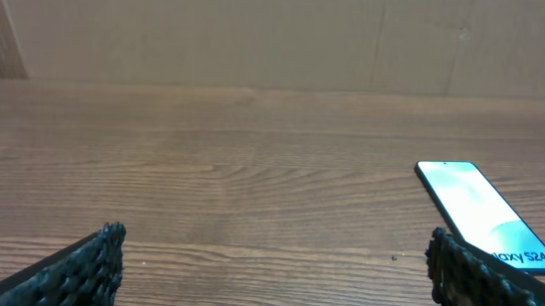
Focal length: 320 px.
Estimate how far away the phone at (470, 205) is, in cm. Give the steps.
True size ≈ 15.5 cm
Edges: (431, 161), (529, 272)
Apparent size = √((529 − 431)² + (272 − 161)²) = 148 px
Distance = focal length × true size ÷ apparent size = 320 × 15.5 ÷ 148 = 33.5 cm
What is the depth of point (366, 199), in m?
0.36
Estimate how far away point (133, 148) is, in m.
0.43
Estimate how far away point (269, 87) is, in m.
0.62
